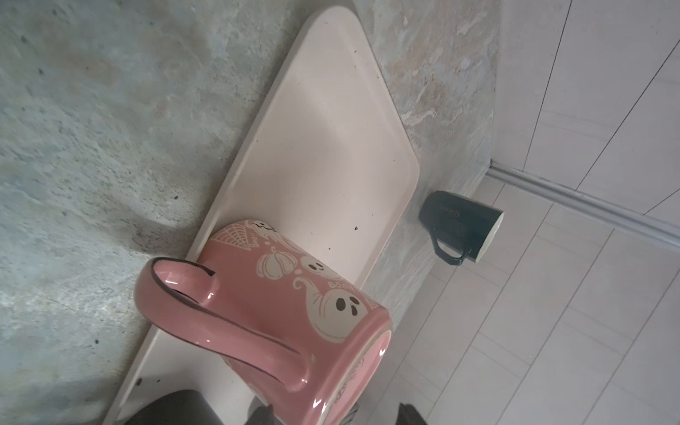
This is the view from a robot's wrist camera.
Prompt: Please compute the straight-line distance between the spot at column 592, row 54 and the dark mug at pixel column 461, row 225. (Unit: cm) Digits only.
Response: 28.4

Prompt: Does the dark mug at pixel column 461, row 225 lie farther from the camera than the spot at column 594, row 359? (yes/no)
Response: No

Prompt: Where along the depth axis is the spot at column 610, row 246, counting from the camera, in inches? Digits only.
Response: 27.6

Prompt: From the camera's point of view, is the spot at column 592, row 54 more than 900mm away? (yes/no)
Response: No

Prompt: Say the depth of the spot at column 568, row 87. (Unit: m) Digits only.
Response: 0.522

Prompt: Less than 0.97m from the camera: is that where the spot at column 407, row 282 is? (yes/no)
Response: Yes

